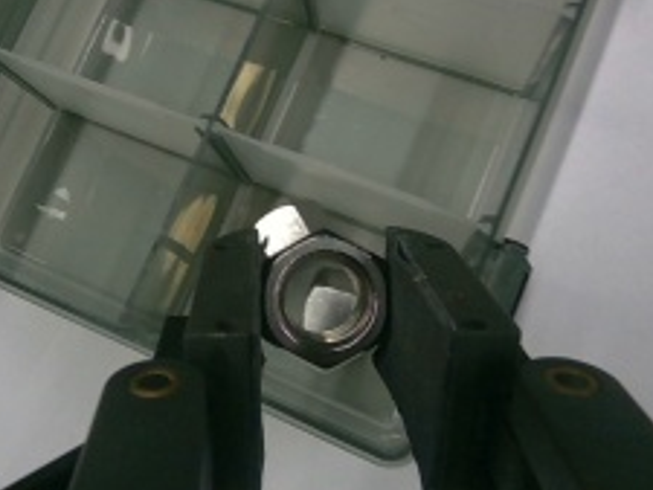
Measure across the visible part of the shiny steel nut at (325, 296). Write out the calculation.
Actual size ≈ 1.8 cm
Opposite edges: (298, 352), (350, 248)
Size in pixels = √((350 − 298)² + (352 − 248)²) = 116 px
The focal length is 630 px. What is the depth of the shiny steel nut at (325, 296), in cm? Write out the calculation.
Distance = focal length × actual size ÷ size in pixels = 630 × 1.8 ÷ 116 = 9.8 cm
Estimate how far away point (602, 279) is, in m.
0.16
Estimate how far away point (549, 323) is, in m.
0.16
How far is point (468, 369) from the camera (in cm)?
6.7
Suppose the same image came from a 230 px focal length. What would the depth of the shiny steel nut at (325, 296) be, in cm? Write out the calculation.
Distance = focal length × actual size ÷ size in pixels = 230 × 1.8 ÷ 116 = 3.6 cm
